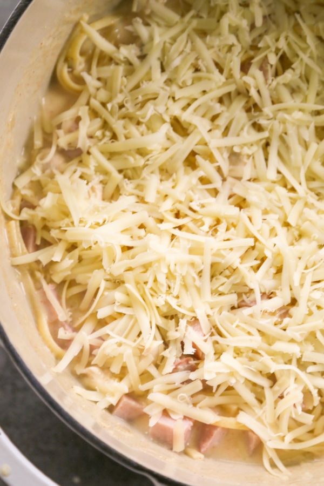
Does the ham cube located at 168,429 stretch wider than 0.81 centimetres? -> Yes
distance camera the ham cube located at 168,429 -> The ham cube located at 168,429 sits 32.2 centimetres from the camera.
